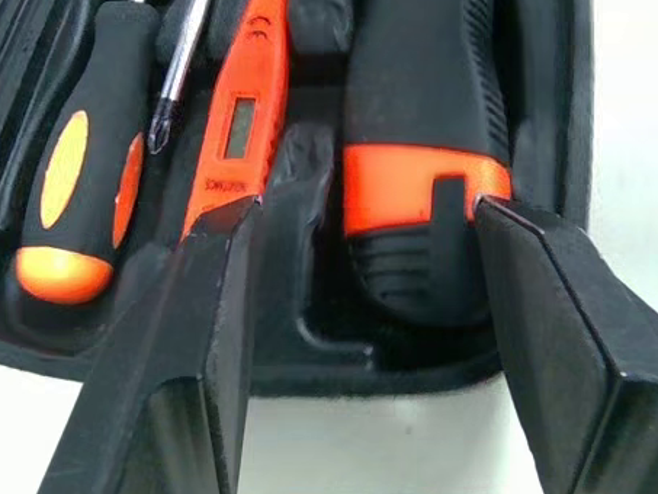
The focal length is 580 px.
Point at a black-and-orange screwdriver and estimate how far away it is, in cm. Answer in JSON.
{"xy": [426, 134], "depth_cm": 11.2}
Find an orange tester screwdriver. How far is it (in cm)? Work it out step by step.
Position in the image: (252, 89)
Endpoints: (223, 69), (288, 83)
Size in the image = sqrt((288 - 223)^2 + (83 - 69)^2) = 66 px
Actual size: about 1.6 cm
Depth = focal length * actual size / size in the image = 580 * 1.6 / 66 = 14.1 cm
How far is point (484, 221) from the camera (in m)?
0.086
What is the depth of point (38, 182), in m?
0.135
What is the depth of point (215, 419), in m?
0.060
